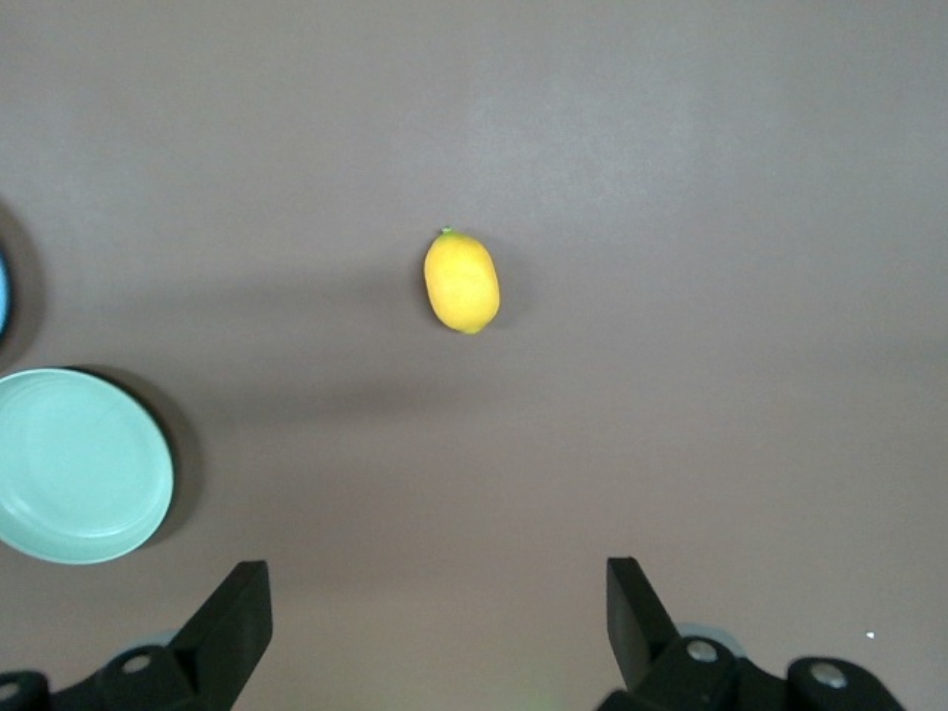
Query: how far is the lemon from the camera along each axis (x right, y down, z forward)? give three numbers in inches.
Result: -0.5, -2.4, 19.0
